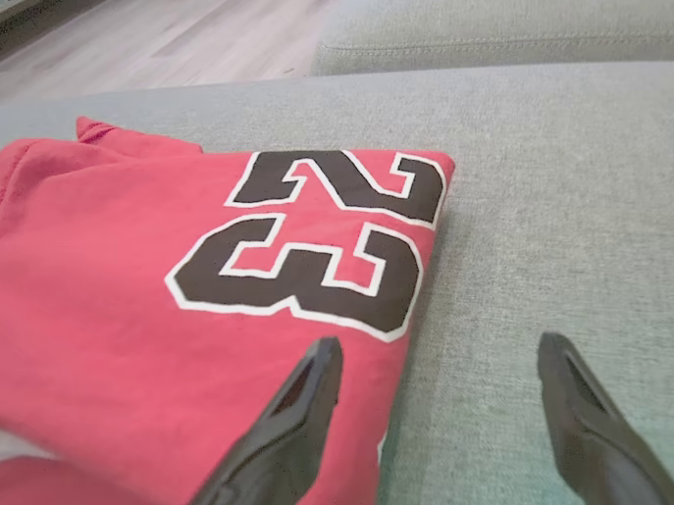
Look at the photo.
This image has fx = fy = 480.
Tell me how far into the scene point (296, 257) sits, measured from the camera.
16 cm.

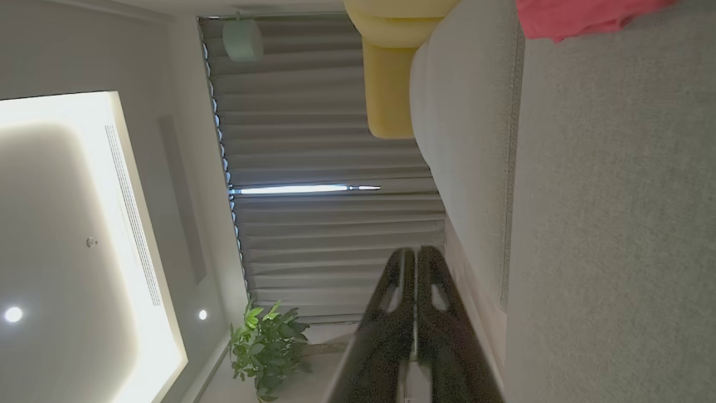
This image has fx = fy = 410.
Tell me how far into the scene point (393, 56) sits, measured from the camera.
266 cm.

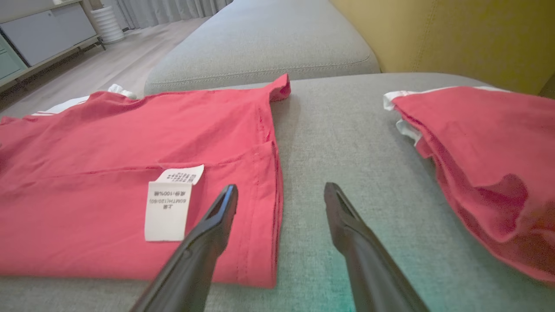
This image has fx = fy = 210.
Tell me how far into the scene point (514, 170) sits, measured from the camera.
9 cm.

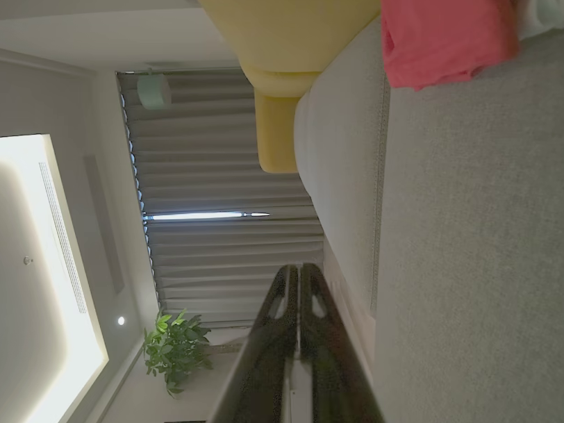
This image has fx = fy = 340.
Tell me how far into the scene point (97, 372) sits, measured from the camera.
322 cm.

